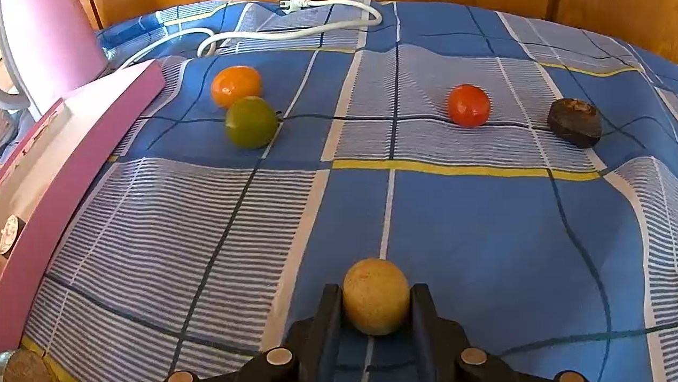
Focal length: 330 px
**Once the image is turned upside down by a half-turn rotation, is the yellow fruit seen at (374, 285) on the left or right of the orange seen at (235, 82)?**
left

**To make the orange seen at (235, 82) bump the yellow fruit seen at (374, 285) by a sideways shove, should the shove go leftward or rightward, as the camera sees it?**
rightward

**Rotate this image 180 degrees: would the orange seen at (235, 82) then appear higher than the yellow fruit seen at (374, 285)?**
no

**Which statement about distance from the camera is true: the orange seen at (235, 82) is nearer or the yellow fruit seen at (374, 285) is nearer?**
the yellow fruit is nearer

